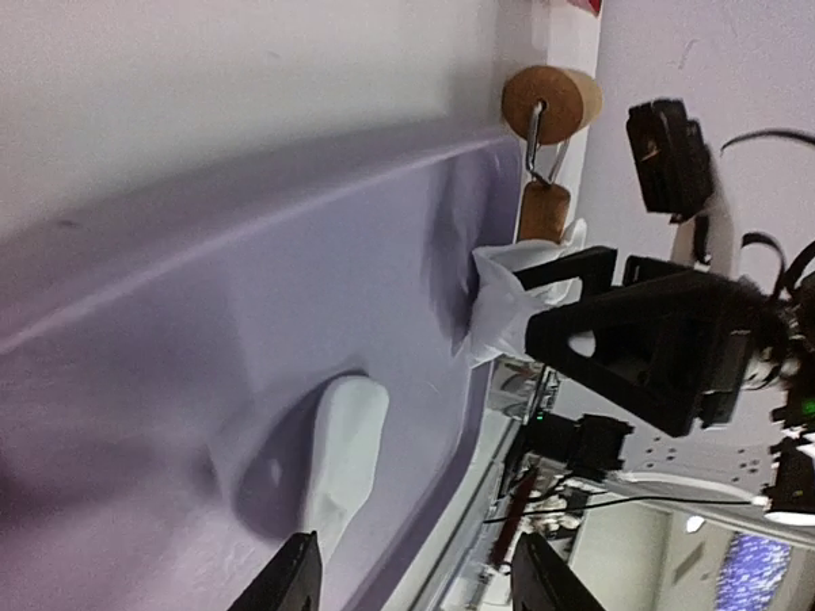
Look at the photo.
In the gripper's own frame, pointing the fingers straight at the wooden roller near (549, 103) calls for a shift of 5.9 cm right and 9.3 cm up.
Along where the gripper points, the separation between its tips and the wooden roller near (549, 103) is 15.9 cm.
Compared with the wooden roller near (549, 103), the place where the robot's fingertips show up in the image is lower.
